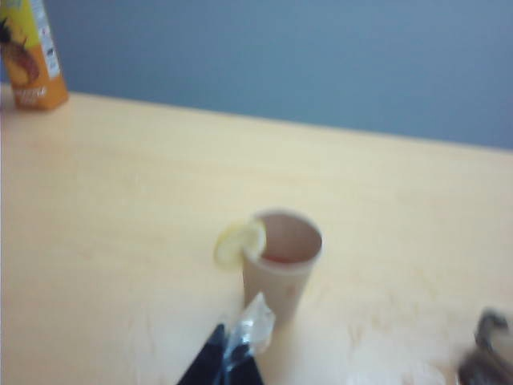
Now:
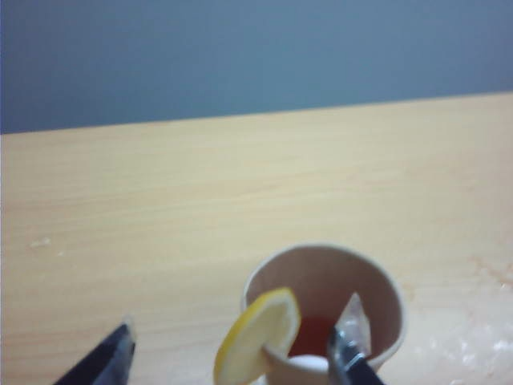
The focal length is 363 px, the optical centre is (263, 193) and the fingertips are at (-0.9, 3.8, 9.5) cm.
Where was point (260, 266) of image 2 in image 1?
[256, 215]
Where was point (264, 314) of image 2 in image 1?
[246, 230]
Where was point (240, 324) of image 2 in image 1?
[232, 230]
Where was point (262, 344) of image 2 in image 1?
[242, 247]
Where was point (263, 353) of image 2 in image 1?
[241, 254]
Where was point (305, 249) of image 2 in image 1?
[284, 215]
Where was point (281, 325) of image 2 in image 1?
[254, 242]
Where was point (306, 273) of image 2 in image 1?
[282, 230]
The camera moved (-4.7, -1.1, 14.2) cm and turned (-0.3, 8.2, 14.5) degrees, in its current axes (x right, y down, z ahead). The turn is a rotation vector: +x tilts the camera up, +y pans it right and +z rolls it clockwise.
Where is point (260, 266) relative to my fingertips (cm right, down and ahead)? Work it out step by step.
In image 1: (256, 215)
Lens distortion: small
With the camera's turn undone = (256, 215) rotated by (0.3, -8.2, -14.5) degrees = (210, 221)
Shift in x = 210 - 260 = -50 px
Pixels from centre = 210 - 263 = -53 px
Depth = (focal length × move right - pixels from centre × move ahead) / shift = (363 × (-4.7) - (-53) × 14.2) / (-50) = (-1706.1 - (-752.6)) / (-50) = -953.5 / (-50) = 19.1 cm
Right of the camera = (x - centre x) × depth / focal length = (260 - 263) × 19.1 / 363 = -0.2 cm
Down from the camera = (y - centre y) × depth / focal length = (266 - 193) × 19.1 / 363 = 3.8 cm
Offset = (right, down, depth) - fingertips = (-0.2, 3.8, 19.1) - (-0.9, 3.8, 9.5) = (0.7, 0.0, 9.6) cm
Between the fingers? no
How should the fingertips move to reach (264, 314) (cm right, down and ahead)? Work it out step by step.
In image 1: (246, 230)
Lens distortion: small
With the camera's turn undone = (246, 230) rotated by (0.3, -8.2, -14.5) degrees = (204, 238)
Shift in y = 238 - 314 = -76 px
Pixels from centre = 238 - 193 = 45 px
Depth = (focal length × move down - pixels from centre × move ahead) / shift = (363 × (-1.1) - 45 × 14.2) / (-76) = (-399.3 - 639) / (-76) = -1038.3 / (-76) = 13.7 cm
Right of the camera = (x - centre x) × depth / focal length = (264 - 263) × 13.7 / 363 = 0.0 cm
Down from the camera = (y - centre y) × depth / focal length = (314 - 193) × 13.7 / 363 = 4.6 cm
Offset = (right, down, depth) - fingertips = (0.0, 4.6, 13.7) - (-0.9, 3.8, 9.5) = (0.9, 0.8, 4.2) cm
Between the fingers? no
